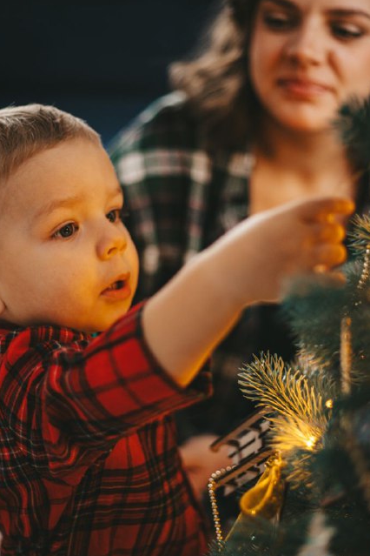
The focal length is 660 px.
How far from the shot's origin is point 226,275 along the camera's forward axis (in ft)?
1.33

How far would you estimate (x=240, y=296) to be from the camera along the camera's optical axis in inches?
16.1

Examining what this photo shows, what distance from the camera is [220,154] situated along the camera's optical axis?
1.17m

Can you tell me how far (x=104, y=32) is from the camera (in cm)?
201

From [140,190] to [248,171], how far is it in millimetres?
192

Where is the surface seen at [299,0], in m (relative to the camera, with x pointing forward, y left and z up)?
(0.95, -0.16, 0.40)

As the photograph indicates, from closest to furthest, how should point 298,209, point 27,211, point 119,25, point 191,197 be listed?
point 298,209, point 27,211, point 191,197, point 119,25

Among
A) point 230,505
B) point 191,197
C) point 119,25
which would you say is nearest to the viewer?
point 230,505

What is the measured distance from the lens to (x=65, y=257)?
51cm

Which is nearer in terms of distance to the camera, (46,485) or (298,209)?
(298,209)

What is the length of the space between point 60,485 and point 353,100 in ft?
1.23

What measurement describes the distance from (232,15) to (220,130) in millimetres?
194

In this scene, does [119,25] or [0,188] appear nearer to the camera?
[0,188]

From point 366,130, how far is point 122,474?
36 centimetres

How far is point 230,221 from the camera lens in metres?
1.15

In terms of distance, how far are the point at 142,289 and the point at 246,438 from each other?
0.57 m

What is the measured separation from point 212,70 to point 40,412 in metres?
0.91

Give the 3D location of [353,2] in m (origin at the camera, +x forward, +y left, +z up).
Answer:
(0.94, -0.24, 0.39)

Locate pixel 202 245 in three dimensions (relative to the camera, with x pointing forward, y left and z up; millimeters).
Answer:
(1146, -31, 56)

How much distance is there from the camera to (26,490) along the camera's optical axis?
56 cm

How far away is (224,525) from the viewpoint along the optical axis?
0.80m

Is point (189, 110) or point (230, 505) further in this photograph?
point (189, 110)

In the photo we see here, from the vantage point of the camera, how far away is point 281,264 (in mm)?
394
